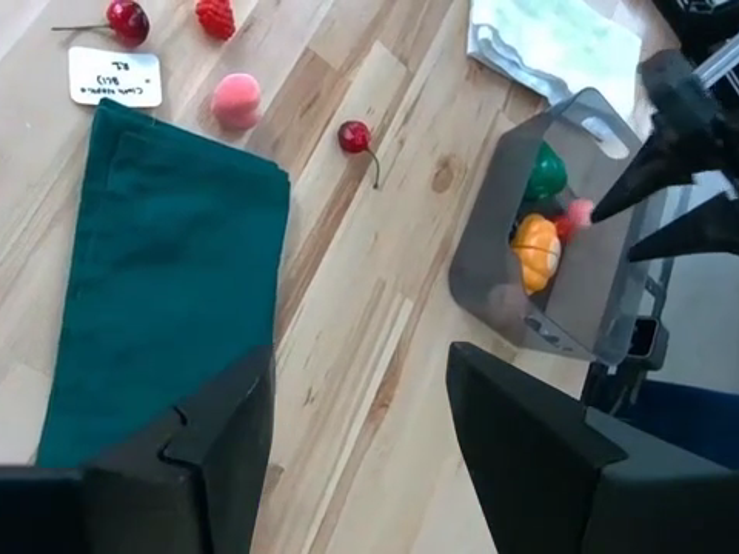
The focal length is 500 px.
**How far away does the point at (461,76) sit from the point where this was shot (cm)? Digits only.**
45.3

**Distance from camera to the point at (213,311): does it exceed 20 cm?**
yes

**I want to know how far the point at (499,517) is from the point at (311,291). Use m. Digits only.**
0.276

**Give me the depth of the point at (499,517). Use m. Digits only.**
0.085

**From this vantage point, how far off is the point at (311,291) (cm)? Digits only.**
35.2

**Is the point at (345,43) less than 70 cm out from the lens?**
yes

